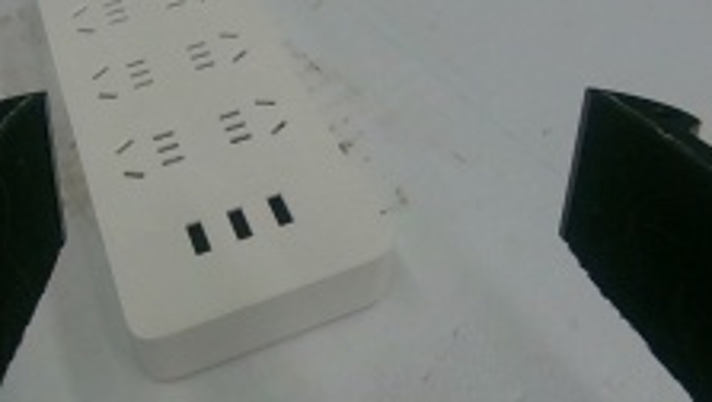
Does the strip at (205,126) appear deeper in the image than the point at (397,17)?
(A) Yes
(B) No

(B) No

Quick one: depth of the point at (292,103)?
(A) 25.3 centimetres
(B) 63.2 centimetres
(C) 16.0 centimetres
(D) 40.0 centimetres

(A) 25.3 centimetres

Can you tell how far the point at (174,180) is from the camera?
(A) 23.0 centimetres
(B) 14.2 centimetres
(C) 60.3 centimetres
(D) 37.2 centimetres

(A) 23.0 centimetres

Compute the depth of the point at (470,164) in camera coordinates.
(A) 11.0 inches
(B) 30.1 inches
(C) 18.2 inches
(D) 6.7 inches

(A) 11.0 inches

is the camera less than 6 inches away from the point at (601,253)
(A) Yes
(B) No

(A) Yes

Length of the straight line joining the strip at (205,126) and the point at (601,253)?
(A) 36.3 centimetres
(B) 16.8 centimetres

(B) 16.8 centimetres

